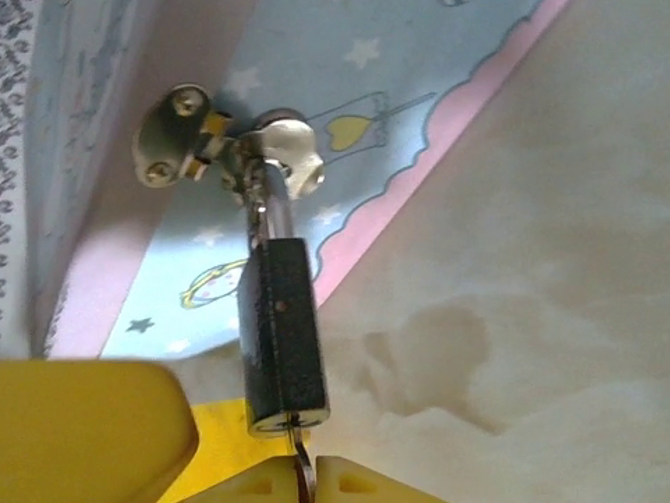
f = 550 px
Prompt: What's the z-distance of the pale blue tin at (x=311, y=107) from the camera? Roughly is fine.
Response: 99mm

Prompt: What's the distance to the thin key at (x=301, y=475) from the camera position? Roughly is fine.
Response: 81mm

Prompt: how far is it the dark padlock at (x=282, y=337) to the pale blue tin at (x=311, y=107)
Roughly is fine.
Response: 42mm

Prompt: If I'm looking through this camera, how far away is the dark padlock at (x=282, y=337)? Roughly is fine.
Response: 83mm

